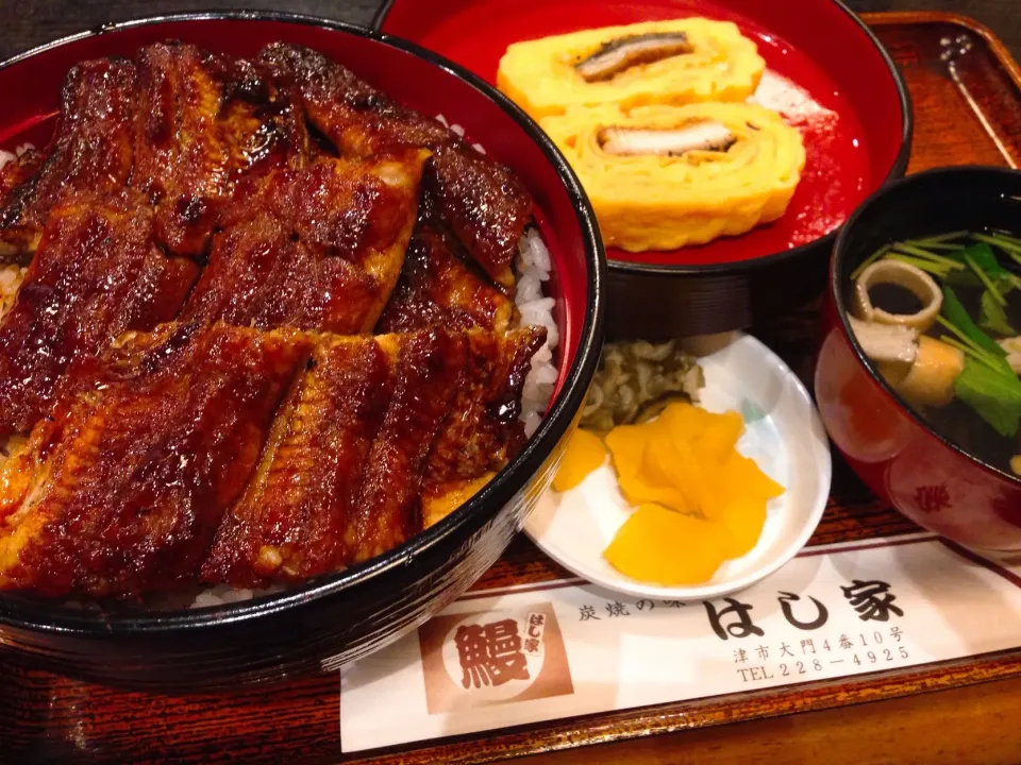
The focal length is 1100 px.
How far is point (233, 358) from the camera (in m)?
0.212
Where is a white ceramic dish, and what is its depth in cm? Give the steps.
Pixel: (763, 442)
Edge pixels: (567, 567), (818, 414)
Size in the image = sqrt((818 - 567)**2 + (567 - 414)**2) = 294 px
Real size ~ 7.8 cm
Distance from the camera = focal length * real size / size in the image = 1100 * 7.8 / 294 = 29.2 cm
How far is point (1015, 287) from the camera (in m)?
0.305
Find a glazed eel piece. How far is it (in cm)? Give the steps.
Pixel: (374, 452)
Edge pixels: (205, 579), (544, 330)
Size in the image = sqrt((544 - 205)**2 + (579 - 330)**2) = 421 px
Real size ~ 8.3 cm
Distance from the camera = focal length * real size / size in the image = 1100 * 8.3 / 421 = 21.7 cm
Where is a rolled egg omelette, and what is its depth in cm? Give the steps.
Pixel: (631, 67)
Edge pixels: (497, 75), (760, 56)
Size in the image = sqrt((760 - 497)**2 + (75 - 56)**2) = 264 px
Real size ~ 8.6 cm
Distance from the camera = focal length * real size / size in the image = 1100 * 8.6 / 264 = 35.8 cm
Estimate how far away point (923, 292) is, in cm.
30.3
